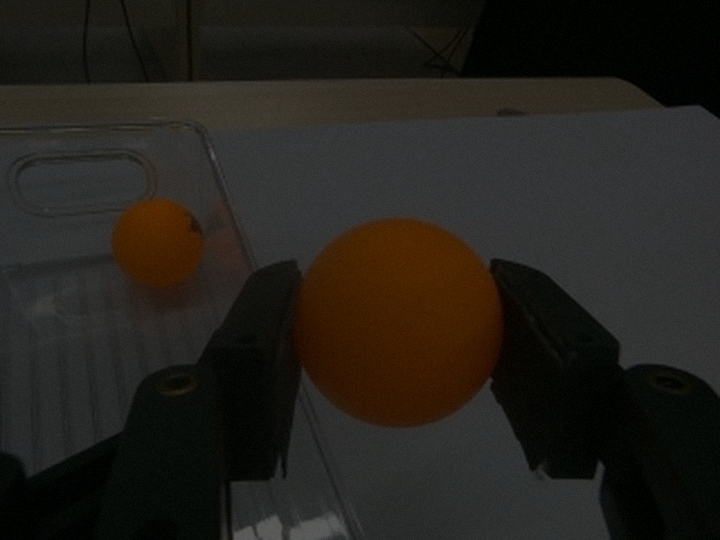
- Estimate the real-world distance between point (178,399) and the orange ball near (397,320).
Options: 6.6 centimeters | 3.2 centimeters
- 3.2 centimeters
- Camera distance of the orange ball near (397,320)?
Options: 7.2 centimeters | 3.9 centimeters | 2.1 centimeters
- 7.2 centimeters
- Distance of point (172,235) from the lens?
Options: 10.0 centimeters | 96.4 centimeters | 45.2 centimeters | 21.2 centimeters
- 21.2 centimeters
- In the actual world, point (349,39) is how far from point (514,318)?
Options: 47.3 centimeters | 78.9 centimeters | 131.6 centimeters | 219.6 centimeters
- 219.6 centimeters
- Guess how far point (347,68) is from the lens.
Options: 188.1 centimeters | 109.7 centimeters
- 188.1 centimeters
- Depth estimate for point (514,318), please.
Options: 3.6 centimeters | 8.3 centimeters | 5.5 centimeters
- 8.3 centimeters
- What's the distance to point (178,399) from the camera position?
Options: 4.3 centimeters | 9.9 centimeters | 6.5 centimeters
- 6.5 centimeters
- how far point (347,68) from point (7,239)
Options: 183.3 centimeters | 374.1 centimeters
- 183.3 centimeters
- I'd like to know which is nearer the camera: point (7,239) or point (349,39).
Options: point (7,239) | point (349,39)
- point (7,239)
